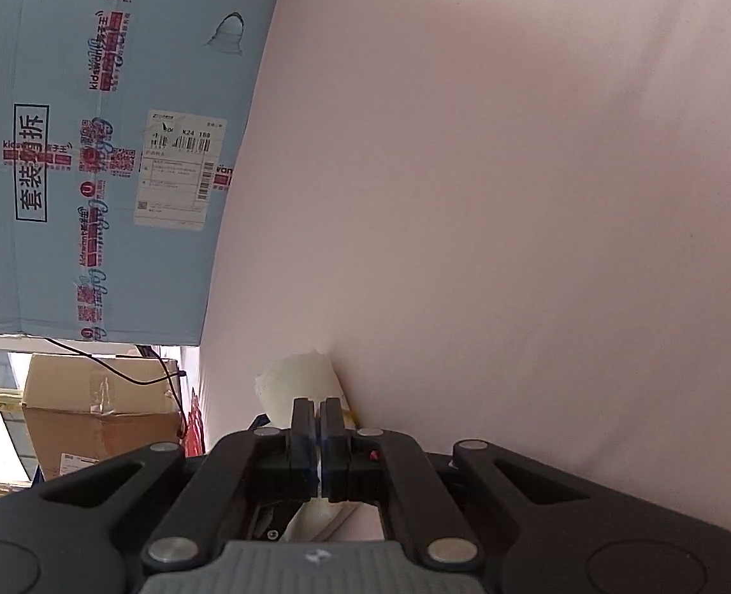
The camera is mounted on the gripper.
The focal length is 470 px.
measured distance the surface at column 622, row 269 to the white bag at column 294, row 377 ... 5.2 inches.
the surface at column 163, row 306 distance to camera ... 20.8 inches.
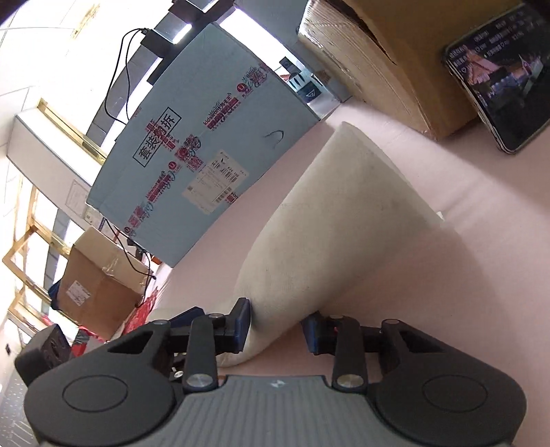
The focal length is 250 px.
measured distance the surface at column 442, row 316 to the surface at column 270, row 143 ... 16.7 inches.
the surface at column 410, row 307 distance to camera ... 4.6 inches.
